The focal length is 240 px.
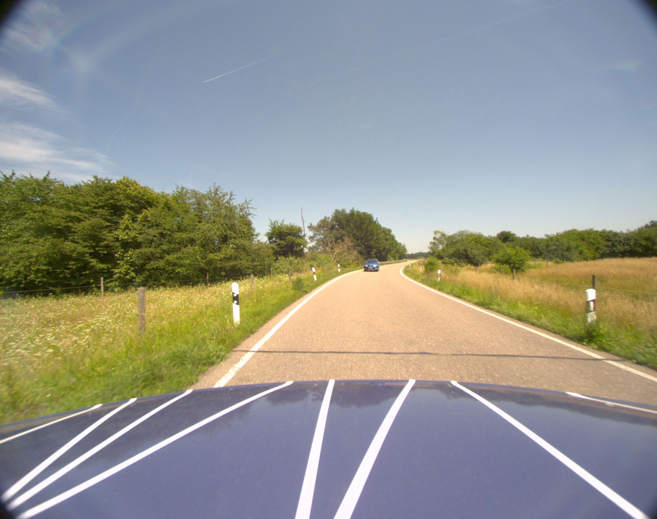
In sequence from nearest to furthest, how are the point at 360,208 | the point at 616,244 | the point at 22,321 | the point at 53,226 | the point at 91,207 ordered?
the point at 22,321, the point at 53,226, the point at 91,207, the point at 360,208, the point at 616,244

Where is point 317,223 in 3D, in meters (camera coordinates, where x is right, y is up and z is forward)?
(-2.28, 7.79, 51.49)

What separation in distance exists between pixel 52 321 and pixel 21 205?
1616cm

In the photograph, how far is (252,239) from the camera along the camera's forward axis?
26.7m

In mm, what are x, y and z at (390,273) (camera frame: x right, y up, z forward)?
(6047, -1336, 22754)

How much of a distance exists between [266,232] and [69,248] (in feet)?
68.3

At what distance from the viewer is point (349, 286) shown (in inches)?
495

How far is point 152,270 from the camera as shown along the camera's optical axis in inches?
828

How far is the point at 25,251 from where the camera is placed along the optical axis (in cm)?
1633

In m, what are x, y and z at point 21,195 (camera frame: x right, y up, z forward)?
(-23.01, 4.77, 18.22)

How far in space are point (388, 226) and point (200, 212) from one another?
55.0 m

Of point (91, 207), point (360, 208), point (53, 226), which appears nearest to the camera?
point (53, 226)

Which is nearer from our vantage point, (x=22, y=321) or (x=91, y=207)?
(x=22, y=321)

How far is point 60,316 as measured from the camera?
10.9m

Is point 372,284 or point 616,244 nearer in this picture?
point 372,284

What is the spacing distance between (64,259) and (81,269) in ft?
4.69

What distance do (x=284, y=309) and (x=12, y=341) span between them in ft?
23.4

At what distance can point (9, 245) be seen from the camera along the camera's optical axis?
16737mm

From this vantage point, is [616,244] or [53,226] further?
[616,244]

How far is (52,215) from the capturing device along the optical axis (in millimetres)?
17584

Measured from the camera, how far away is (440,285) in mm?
11981

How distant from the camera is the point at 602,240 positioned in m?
58.7

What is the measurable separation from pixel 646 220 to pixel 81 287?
381 feet
